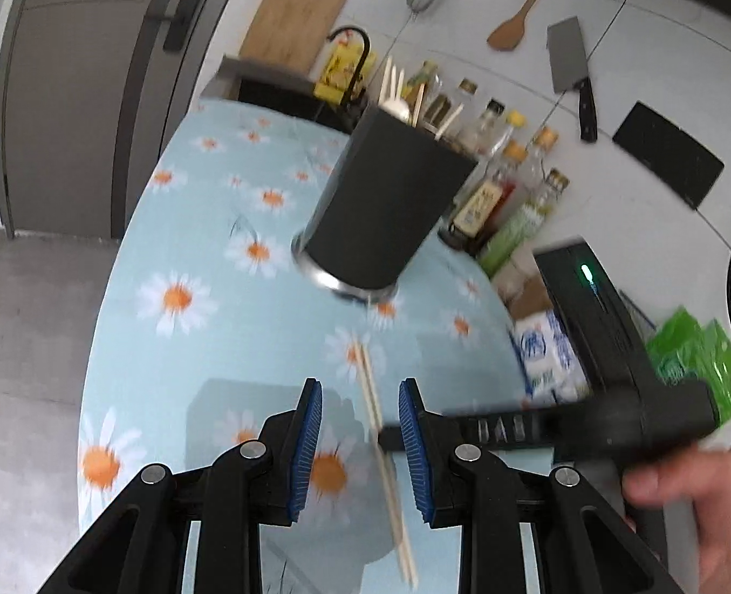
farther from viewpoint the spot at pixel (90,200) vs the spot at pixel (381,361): The spot at pixel (90,200)
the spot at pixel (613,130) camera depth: 36 centimeters
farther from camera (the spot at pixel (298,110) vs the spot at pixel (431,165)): The spot at pixel (298,110)
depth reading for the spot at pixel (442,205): 27 centimeters
